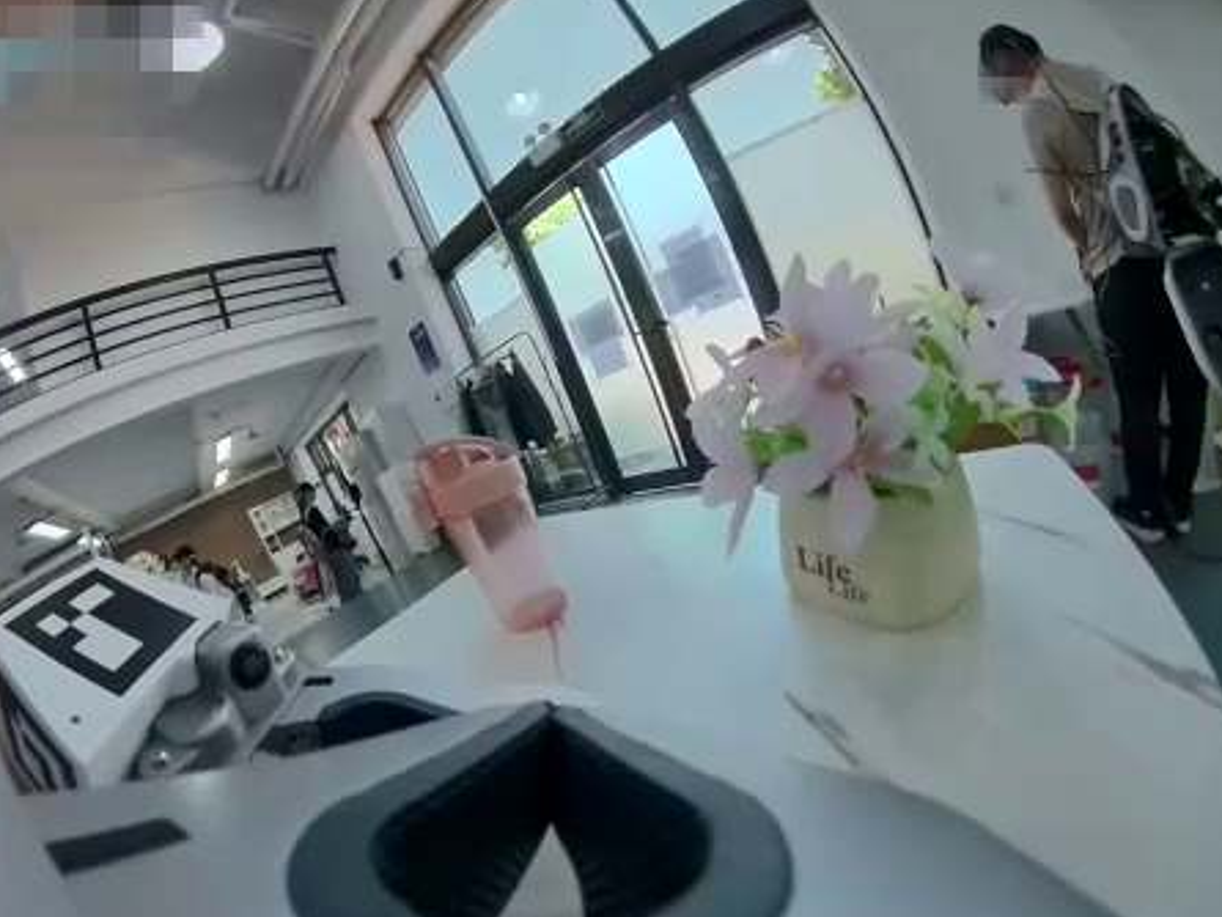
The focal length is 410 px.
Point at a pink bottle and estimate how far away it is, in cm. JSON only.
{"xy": [476, 484], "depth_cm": 31.3}
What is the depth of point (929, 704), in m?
0.136
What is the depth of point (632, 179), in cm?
213.4
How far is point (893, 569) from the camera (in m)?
0.168
